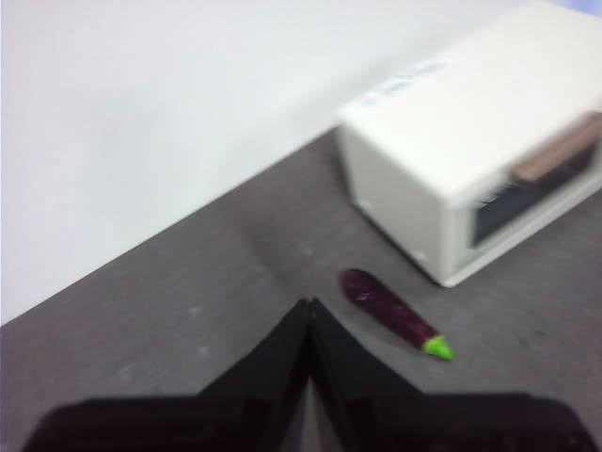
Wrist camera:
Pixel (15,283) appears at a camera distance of 68 cm.
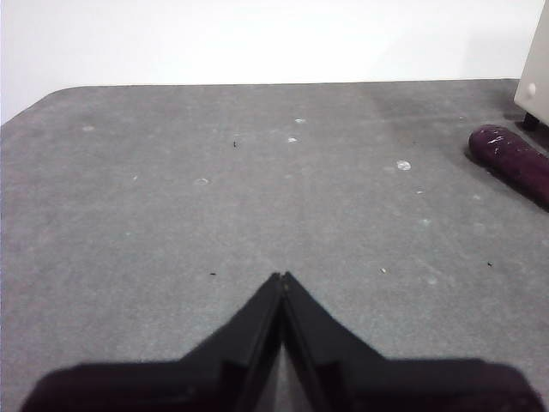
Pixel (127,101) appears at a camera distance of 65 cm.
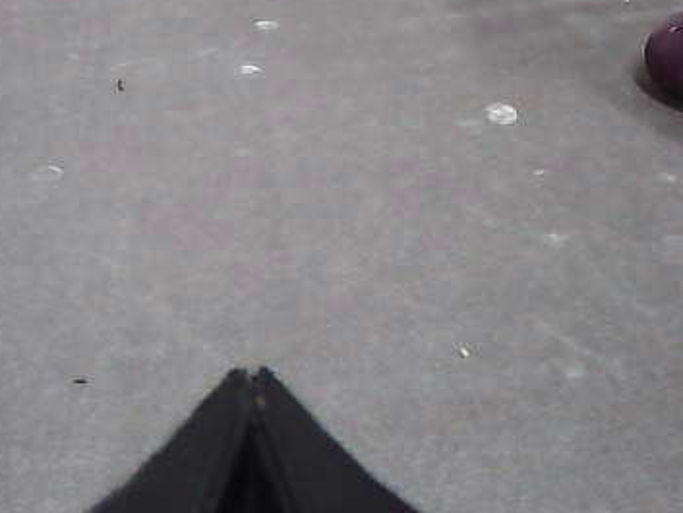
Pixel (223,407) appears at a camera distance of 11 cm.
